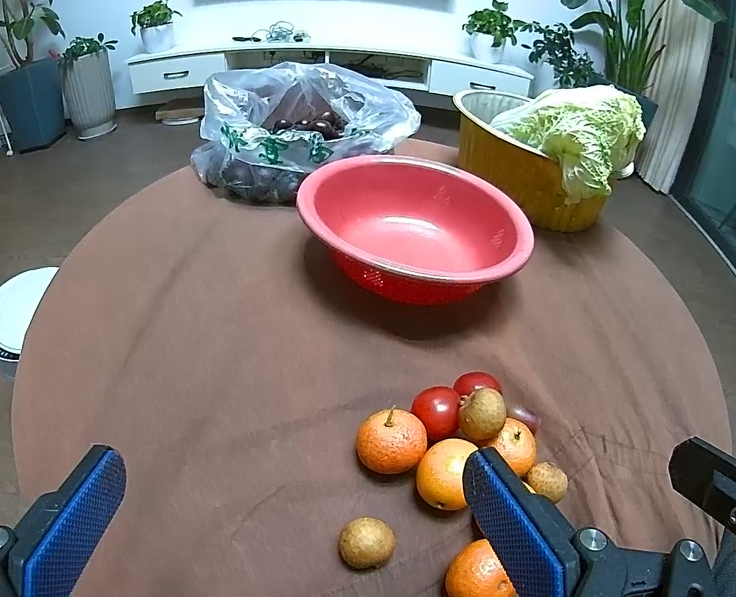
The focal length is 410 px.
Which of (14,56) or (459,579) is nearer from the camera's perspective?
(459,579)

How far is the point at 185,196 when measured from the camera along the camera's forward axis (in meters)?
0.420

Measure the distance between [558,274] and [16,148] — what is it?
9.083 ft

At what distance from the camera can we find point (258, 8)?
1743mm

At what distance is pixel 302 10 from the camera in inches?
70.27

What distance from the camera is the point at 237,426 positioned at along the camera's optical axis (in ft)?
0.742

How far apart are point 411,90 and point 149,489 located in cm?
217.6

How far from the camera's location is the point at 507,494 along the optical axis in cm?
8.7

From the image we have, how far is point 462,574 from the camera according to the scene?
0.518ft

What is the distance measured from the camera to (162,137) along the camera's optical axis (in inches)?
70.94

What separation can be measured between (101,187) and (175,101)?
2.724 ft

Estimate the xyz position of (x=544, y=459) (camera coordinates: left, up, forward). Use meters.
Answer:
(-0.119, -0.100, 0.235)

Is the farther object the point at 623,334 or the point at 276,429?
the point at 623,334

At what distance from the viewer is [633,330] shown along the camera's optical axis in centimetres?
34.4

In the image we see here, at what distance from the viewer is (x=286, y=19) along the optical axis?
1.810m

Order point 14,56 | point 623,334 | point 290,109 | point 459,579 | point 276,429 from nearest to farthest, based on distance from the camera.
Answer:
1. point 459,579
2. point 276,429
3. point 623,334
4. point 290,109
5. point 14,56

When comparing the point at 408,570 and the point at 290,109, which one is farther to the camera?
the point at 290,109

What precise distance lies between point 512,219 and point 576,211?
0.517 feet

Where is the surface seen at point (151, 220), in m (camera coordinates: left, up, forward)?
(0.220, 0.086, 0.380)

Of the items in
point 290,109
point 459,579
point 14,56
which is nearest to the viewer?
point 459,579

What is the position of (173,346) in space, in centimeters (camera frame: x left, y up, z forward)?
(13.6, -3.2, 26.4)

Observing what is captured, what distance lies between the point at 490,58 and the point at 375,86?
178.6cm

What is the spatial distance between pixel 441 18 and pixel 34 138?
2.384 meters
